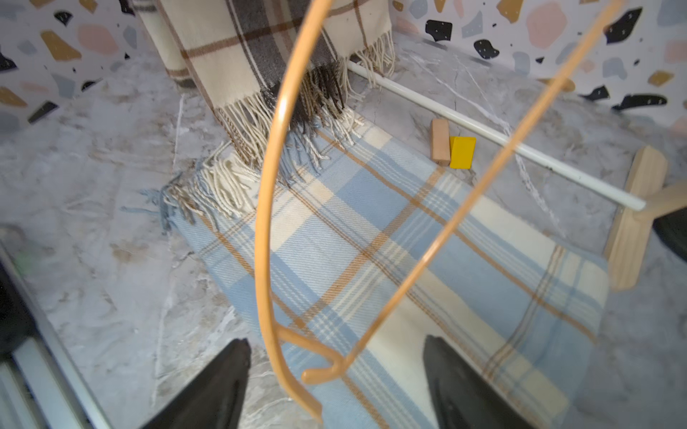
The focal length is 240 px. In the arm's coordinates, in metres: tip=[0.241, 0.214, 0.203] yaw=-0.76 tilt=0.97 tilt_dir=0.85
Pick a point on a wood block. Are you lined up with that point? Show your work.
Wood block: at (439, 141)
Going straight down, the gripper lands at: (350, 353)
Gap right in the image ≈ 0.136 m
Gap up in the image ≈ 0.256 m
Image right, in the arm's axes = (cos(yaw), sin(yaw)) = (cos(-0.76), sin(-0.76)) = (0.725, -0.689)
Image up, in the arm's axes = (-sin(yaw), cos(yaw)) = (0.689, 0.725)
Move = gap right * image right + gap up * image up = 0.136 * (0.725, -0.689) + 0.256 * (0.689, 0.725) = (0.275, 0.092) m
New position = tip + move = (0.241, 0.214) + (0.275, 0.092) = (0.516, 0.306) m
Distance to move = sqrt(0.275^2 + 0.092^2) = 0.290 m
Lined up (within 0.02 m)? 0.290 >= 0.02, so no
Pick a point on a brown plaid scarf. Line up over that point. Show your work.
Brown plaid scarf: at (242, 55)
Going straight down, the gripper lands at: (350, 353)
Gap right in the image ≈ -0.143 m
Gap up in the image ≈ 0.341 m
Image right, in the arm's axes = (cos(yaw), sin(yaw)) = (cos(-0.76), sin(-0.76)) = (0.725, -0.689)
Image up, in the arm's axes = (-sin(yaw), cos(yaw)) = (0.689, 0.725)
Move = gap right * image right + gap up * image up = -0.143 * (0.725, -0.689) + 0.341 * (0.689, 0.725) = (0.131, 0.346) m
New position = tip + move = (0.241, 0.214) + (0.131, 0.346) = (0.372, 0.560) m
Distance to move = sqrt(0.131^2 + 0.346^2) = 0.370 m
Lined up already (within 0.02 m)? 0.370 >= 0.02, so no
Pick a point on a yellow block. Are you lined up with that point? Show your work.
Yellow block: at (462, 152)
Going straight down, the gripper lands at: (350, 353)
Gap right in the image ≈ 0.162 m
Gap up in the image ≈ 0.236 m
Image right, in the arm's axes = (cos(yaw), sin(yaw)) = (cos(-0.76), sin(-0.76)) = (0.725, -0.689)
Image up, in the arm's axes = (-sin(yaw), cos(yaw)) = (0.689, 0.725)
Move = gap right * image right + gap up * image up = 0.162 * (0.725, -0.689) + 0.236 * (0.689, 0.725) = (0.280, 0.059) m
New position = tip + move = (0.241, 0.214) + (0.280, 0.059) = (0.521, 0.273) m
Distance to move = sqrt(0.280^2 + 0.059^2) = 0.286 m
Lined up (within 0.02 m)? 0.286 >= 0.02, so no
